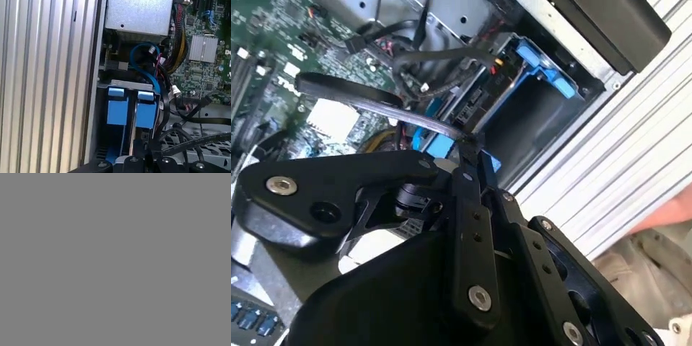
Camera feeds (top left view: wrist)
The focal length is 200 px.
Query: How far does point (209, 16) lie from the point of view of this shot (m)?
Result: 0.307
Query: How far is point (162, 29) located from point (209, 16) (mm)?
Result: 168
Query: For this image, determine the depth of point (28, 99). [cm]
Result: 37.5
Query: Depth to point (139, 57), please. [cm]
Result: 27.5
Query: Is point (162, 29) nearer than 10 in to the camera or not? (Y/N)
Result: Y
